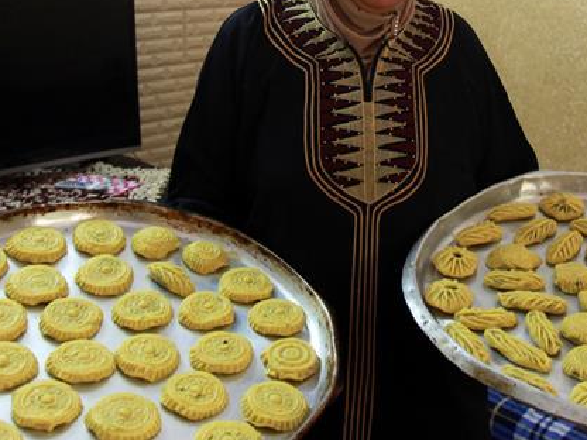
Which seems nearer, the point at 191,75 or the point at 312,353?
the point at 312,353

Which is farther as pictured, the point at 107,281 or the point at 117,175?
the point at 117,175

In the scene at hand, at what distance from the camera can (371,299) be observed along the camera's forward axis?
129cm

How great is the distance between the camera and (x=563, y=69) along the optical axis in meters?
2.68

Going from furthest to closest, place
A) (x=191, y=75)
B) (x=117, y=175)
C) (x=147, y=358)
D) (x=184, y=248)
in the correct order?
(x=191, y=75) > (x=117, y=175) > (x=184, y=248) > (x=147, y=358)

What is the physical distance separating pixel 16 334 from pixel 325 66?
609 mm

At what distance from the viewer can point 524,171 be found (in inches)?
58.5

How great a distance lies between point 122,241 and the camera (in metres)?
1.36

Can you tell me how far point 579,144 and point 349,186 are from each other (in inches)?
65.1

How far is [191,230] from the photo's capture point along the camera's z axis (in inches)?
53.9

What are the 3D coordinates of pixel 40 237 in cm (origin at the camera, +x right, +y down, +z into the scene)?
(-40, 3, 134)

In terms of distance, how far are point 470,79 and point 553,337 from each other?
1.55 feet

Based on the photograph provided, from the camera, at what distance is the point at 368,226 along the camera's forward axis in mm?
1285

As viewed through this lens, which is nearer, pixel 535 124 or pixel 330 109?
pixel 330 109

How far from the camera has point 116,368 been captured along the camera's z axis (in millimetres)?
1152

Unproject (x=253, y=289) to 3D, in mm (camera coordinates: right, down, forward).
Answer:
(-59, 103, 1253)

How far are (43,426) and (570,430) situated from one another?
148 centimetres

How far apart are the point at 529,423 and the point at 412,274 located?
1.11 meters

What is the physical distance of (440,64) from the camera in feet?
4.52

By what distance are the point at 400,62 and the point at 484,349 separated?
501 millimetres

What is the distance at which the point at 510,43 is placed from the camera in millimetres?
2824

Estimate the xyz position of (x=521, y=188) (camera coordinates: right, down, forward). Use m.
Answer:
(0.41, -0.06, 1.47)

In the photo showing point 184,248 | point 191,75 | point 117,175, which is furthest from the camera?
point 191,75
